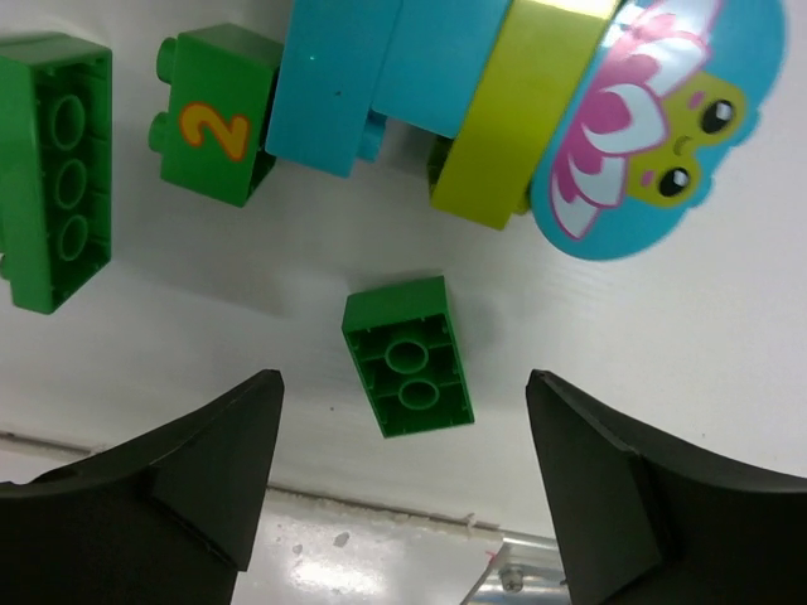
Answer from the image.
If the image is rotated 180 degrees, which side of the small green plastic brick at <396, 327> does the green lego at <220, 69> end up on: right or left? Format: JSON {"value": "right"}
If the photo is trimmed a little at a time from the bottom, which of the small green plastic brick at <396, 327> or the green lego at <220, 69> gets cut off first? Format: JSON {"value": "the small green plastic brick"}
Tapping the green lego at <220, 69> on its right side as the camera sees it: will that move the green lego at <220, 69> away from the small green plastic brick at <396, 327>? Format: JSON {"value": "yes"}
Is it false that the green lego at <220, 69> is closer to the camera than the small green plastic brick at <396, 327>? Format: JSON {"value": "no"}
